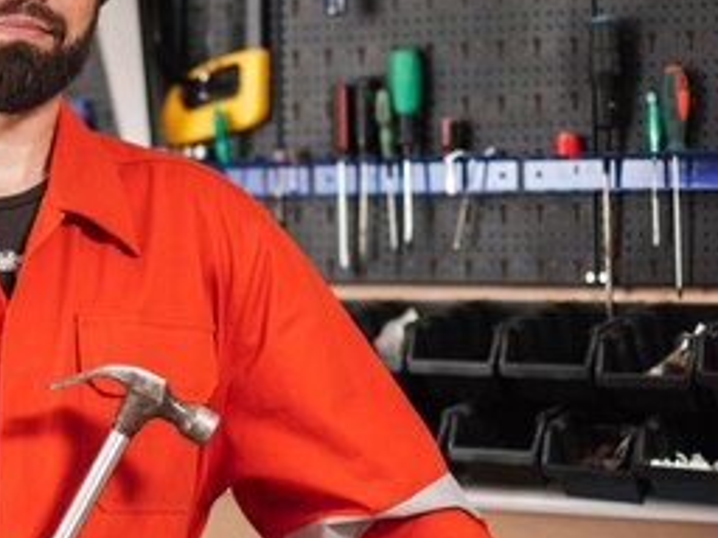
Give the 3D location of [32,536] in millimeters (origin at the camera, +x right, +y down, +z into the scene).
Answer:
(-322, 264, 2121)

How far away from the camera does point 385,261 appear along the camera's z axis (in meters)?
3.52

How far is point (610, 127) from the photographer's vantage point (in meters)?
3.29

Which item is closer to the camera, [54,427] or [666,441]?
[54,427]

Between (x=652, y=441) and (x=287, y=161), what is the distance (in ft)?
2.80

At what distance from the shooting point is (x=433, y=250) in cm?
349

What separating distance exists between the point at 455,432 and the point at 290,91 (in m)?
0.74

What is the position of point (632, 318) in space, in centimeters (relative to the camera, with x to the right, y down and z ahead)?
(39, 7, 313)

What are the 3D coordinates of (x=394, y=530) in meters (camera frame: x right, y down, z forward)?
(0.04, 0.28, 2.29)

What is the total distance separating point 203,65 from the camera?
3627 millimetres

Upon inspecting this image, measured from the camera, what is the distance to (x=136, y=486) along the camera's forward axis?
2.18 meters

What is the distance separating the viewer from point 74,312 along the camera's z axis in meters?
2.17

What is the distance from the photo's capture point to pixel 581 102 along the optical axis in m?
3.36

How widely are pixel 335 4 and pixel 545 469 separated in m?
0.89

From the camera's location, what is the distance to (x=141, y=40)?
358cm

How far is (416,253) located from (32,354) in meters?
1.43

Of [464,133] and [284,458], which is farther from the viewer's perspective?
[464,133]

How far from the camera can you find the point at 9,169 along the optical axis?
226 centimetres

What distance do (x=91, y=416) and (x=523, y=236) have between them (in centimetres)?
138

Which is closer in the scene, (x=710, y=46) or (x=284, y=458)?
(x=284, y=458)

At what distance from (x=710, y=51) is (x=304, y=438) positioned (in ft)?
4.00
